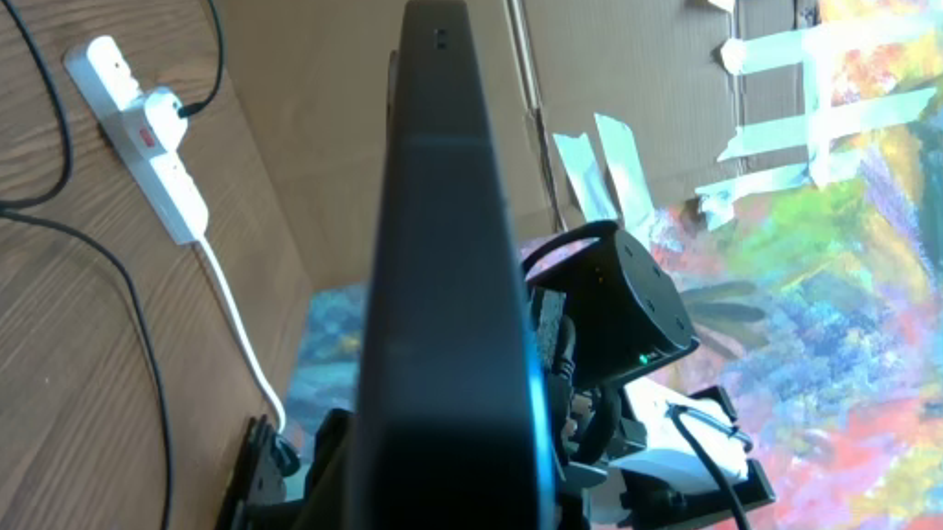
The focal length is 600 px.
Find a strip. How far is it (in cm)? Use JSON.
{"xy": [813, 129], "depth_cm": 91.8}
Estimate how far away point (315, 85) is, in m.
0.900
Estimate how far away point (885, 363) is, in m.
1.105
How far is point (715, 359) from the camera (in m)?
1.093
